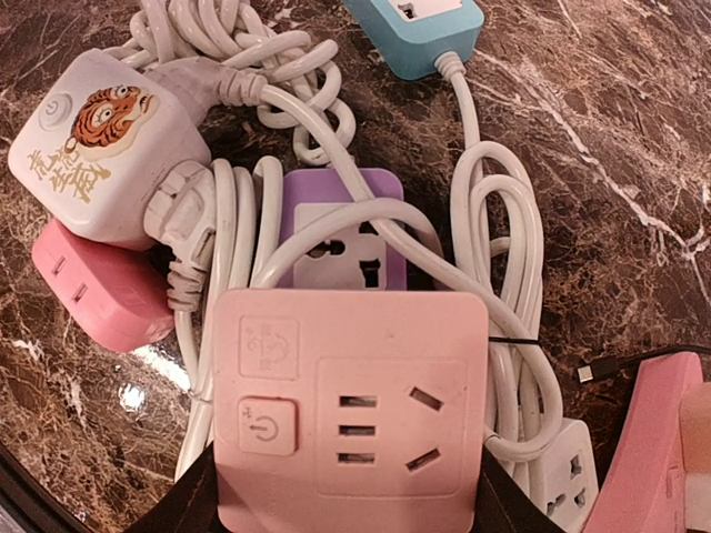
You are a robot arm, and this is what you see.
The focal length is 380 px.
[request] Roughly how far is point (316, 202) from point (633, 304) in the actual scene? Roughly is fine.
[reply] 17 cm
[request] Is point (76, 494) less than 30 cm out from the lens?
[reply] yes
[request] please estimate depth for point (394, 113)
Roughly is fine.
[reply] 18 cm
